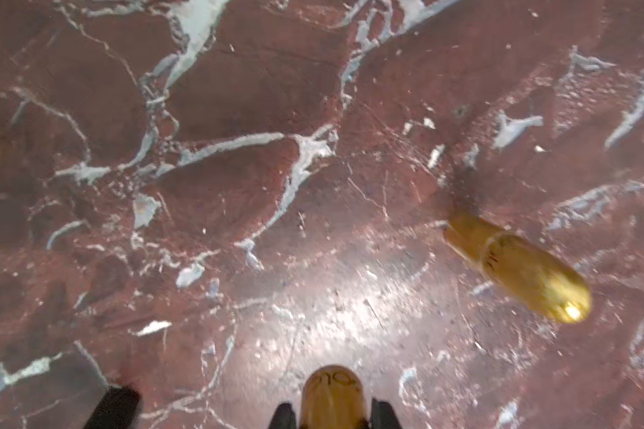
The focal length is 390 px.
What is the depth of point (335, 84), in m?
0.162
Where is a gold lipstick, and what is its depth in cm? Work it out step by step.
Pixel: (539, 279)
Edge pixels: (504, 287), (533, 245)
Size in pixels = sqrt((533 - 504)^2 + (287 - 245)^2) = 51 px
Physical size ≈ 1.7 cm
Distance = focal length * physical size / size in pixels = 390 * 1.7 / 51 = 13.0 cm
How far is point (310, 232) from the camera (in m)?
0.173
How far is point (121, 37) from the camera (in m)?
0.147
